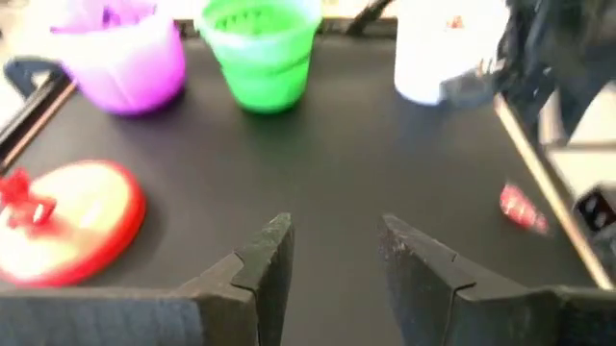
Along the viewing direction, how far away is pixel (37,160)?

Roughly 0.43 m

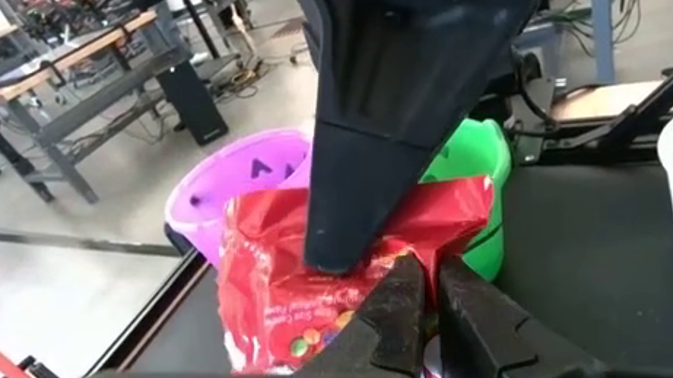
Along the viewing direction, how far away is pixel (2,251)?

Roughly 3.33 m

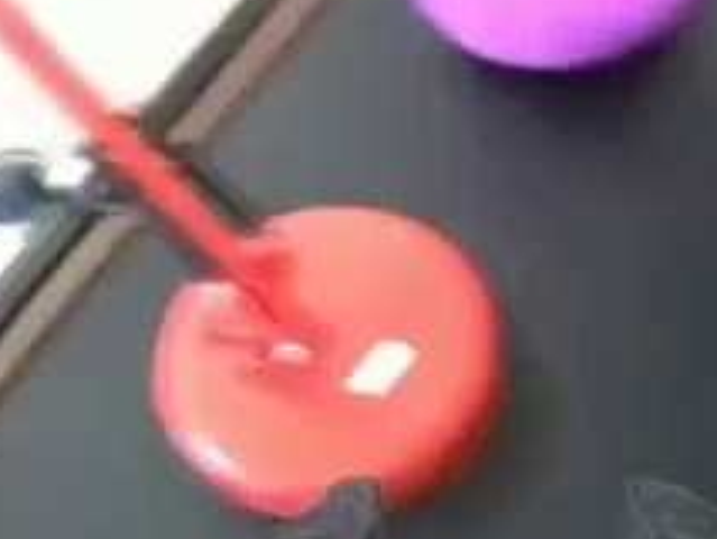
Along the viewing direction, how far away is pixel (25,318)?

Roughly 0.54 m

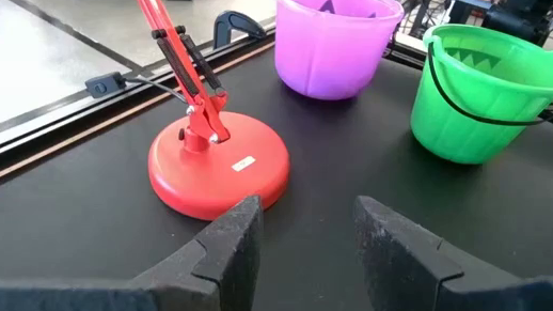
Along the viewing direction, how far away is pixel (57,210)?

Roughly 0.32 m

